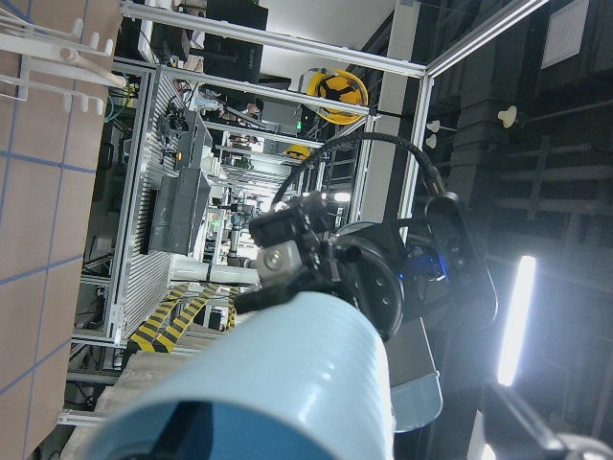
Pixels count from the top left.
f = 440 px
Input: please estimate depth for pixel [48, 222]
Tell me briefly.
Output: Looks like 1015 millimetres.
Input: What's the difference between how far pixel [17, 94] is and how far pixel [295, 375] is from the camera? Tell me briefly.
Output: 666 millimetres more distance.
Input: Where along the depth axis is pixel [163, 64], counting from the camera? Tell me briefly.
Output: Maybe 1909 millimetres.
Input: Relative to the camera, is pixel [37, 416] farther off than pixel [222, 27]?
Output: No
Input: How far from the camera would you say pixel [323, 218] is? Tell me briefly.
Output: Depth: 254 millimetres.
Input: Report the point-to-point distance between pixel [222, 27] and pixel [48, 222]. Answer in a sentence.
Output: They're about 751 millimetres apart.
